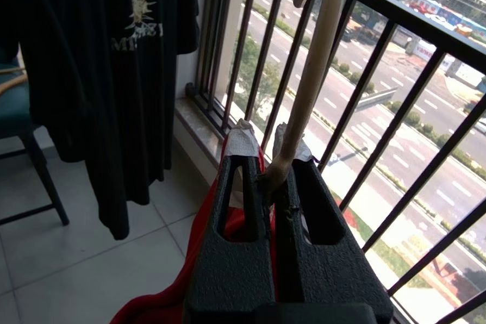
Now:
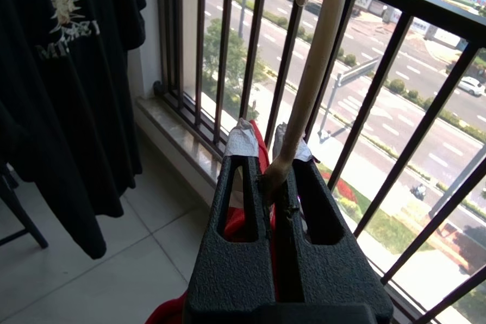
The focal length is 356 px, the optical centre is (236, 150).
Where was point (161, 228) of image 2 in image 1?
[176, 222]
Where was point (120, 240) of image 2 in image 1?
[138, 227]
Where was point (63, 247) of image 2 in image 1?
[84, 227]
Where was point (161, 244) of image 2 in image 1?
[174, 237]
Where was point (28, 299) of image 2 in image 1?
[46, 270]
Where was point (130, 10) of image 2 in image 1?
[190, 20]
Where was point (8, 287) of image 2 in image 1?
[29, 257]
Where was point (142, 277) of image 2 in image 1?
[154, 265]
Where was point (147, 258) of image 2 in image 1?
[160, 248]
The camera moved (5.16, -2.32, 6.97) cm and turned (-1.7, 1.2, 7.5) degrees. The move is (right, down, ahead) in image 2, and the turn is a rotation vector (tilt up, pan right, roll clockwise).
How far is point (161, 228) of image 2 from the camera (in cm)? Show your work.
In image 1: (176, 222)
Lens distortion: small
Without the rotation = (176, 222) rotated by (1.7, -1.2, -7.5) degrees = (178, 219)
Disparity in x = 178 - 161 = 17 px
Pixels from centre = 178 - 236 = -58 px
Depth = (focal length * move right - pixels from centre * move ahead) / disparity = (356 * 5.16 - (-58) * 6.97) / 17 = (1836.96 - (-404.26)) / 17 = 2241.22 / 17 = 131.8 cm
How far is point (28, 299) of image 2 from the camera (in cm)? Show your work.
In image 1: (46, 270)
Lens distortion: small
Without the rotation = (46, 270) rotated by (1.7, -1.2, -7.5) degrees = (55, 284)
Disparity in x = 55 - 28 = 27 px
Pixels from centre = 55 - 236 = -181 px
Depth = (focal length * move right - pixels from centre * move ahead) / disparity = (356 * 5.16 - (-181) * 6.97) / 27 = (1836.96 - (-1261.57)) / 27 = 3098.53 / 27 = 114.8 cm
